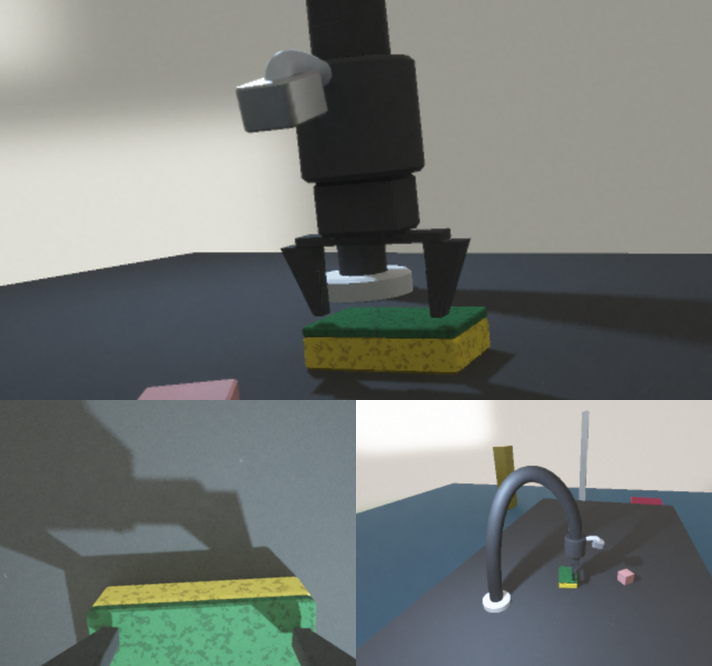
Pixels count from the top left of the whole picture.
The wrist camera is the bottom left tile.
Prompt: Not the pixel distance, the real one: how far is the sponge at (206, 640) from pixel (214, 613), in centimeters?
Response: 1.4 cm

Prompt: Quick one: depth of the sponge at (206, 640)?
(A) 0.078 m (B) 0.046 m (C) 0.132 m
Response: C

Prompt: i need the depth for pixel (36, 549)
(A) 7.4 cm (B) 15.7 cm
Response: B

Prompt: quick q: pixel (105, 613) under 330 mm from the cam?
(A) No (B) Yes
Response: B

